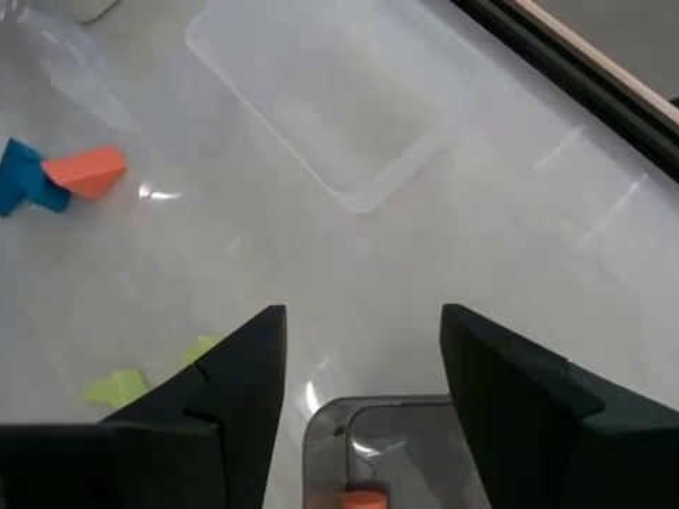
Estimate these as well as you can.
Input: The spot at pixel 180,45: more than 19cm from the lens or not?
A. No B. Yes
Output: B
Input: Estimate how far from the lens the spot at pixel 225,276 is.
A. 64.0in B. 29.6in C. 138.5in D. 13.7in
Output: D
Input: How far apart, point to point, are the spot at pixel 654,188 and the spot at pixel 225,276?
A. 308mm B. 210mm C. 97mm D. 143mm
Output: A
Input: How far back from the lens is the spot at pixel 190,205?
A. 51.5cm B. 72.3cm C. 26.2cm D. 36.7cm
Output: D
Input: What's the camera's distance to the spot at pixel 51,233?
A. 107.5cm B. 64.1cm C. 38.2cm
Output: C
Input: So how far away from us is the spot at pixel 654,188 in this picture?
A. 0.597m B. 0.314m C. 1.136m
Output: B
